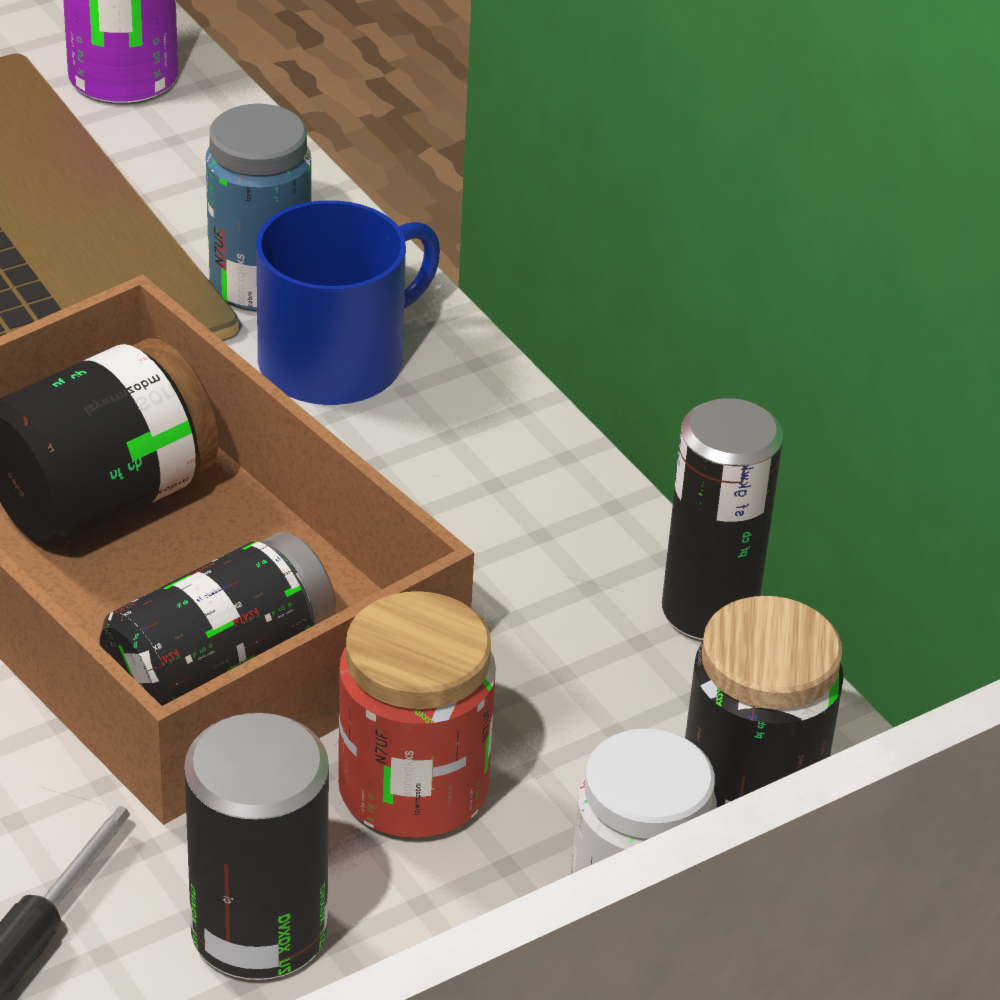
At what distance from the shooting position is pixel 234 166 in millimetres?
1699

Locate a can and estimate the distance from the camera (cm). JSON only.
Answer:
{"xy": [257, 844], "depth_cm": 131.1}

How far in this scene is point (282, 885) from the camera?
4.374ft

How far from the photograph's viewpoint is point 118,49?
1.899 meters

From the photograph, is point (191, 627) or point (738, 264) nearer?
point (191, 627)

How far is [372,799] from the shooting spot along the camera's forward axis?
1434 millimetres

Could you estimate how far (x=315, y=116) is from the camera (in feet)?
10.620

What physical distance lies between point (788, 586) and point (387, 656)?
92.1cm

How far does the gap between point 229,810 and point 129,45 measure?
2.467 ft

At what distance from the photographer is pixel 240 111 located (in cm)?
172.6

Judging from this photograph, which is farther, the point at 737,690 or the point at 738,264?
the point at 738,264

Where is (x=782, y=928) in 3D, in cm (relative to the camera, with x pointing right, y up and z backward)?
(11.5, -17.5, -117.8)

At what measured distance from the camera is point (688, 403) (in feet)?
7.588

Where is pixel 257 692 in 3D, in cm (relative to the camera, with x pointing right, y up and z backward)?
(-12.1, -9.6, -144.2)

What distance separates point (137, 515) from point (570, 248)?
33.39 inches

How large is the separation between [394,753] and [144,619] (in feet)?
0.514

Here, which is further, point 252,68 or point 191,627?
point 252,68

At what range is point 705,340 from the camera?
2258mm
